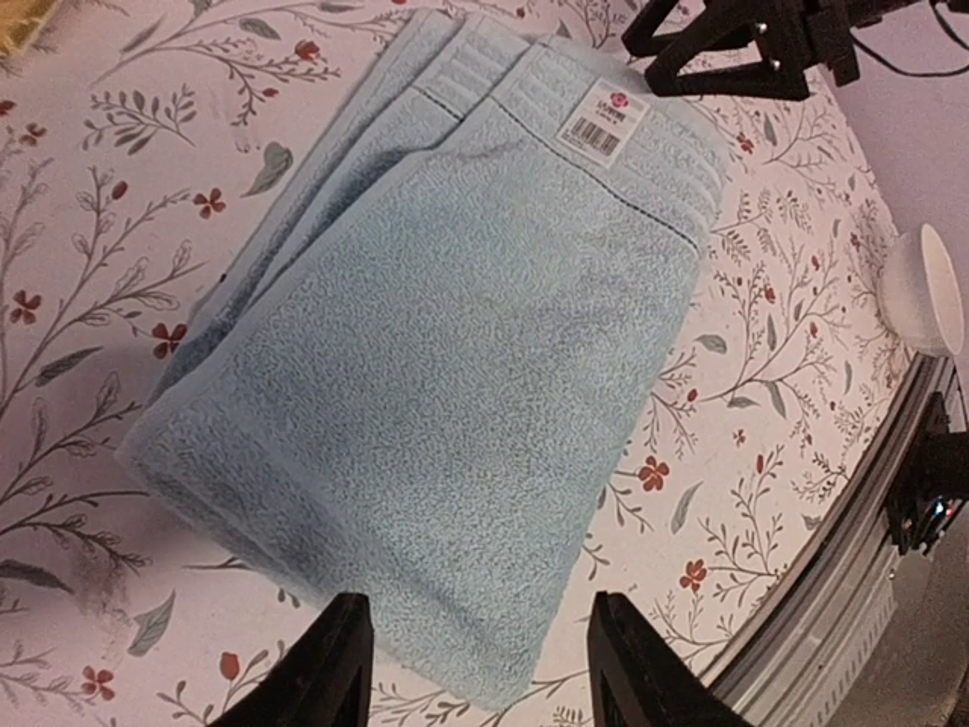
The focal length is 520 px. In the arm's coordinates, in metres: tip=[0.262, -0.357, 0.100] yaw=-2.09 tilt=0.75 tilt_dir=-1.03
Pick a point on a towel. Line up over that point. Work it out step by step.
Towel: pixel (401, 432)
Where the gripper would land: (385, 550)
Offset right in the image: about 0.007 m
Offset up in the image: about 0.041 m
Image right, in the arm's axes = (cos(yaw), sin(yaw)) = (cos(-2.09), sin(-2.09)) = (-0.496, -0.868)
Image up, in the arm's axes = (-sin(yaw), cos(yaw)) = (0.868, -0.496)
Move = offset right * image right + offset up * image up = 0.007 * (-0.496, -0.868) + 0.041 * (0.868, -0.496) = (0.032, -0.026) m
Target = tip + move = (0.262, -0.357) + (0.032, -0.026) = (0.294, -0.383) m
Length of the move = sqrt(0.032^2 + (-0.026)^2) = 0.041 m
Lined up before the move (within 0.02 m)? 0.041 >= 0.02, so no
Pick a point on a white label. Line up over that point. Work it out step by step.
White label: pixel (603, 121)
Where the gripper would land: (385, 550)
Offset right in the image: about 0.097 m
Offset up in the image: about 0.188 m
Image right, in the arm's axes = (cos(yaw), sin(yaw)) = (cos(-2.09), sin(-2.09)) = (-0.496, -0.868)
Image up, in the arm's axes = (-sin(yaw), cos(yaw)) = (0.868, -0.496)
Move = offset right * image right + offset up * image up = 0.097 * (-0.496, -0.868) + 0.188 * (0.868, -0.496) = (0.115, -0.177) m
Target = tip + move = (0.262, -0.357) + (0.115, -0.177) = (0.377, -0.534) m
Length of the move = sqrt(0.115^2 + (-0.177)^2) = 0.211 m
Lined up before the move (within 0.02 m)? 0.211 >= 0.02, so no
